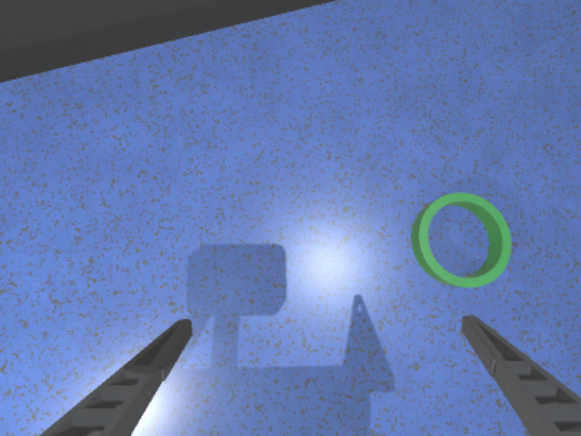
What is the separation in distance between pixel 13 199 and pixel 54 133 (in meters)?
0.08

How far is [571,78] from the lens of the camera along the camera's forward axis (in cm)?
35.7

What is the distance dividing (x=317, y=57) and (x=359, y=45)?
53 mm

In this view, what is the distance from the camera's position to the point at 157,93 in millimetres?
373

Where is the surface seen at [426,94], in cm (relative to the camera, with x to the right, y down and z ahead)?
(16.0, -14.4, 36.1)

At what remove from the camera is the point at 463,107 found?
1.171 ft

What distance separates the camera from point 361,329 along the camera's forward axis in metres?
0.33

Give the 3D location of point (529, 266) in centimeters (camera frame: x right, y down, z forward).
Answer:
(25.5, 5.2, 32.8)

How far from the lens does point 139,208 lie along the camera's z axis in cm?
35.4

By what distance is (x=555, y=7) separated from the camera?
14.65 inches

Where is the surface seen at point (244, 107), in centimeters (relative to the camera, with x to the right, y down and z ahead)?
(-5.0, -12.4, 36.7)

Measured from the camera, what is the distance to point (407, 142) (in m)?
0.35

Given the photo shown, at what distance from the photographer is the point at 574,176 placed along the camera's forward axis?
340mm

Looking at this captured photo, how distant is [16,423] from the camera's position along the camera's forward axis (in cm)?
32.9

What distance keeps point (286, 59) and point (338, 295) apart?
0.889 ft
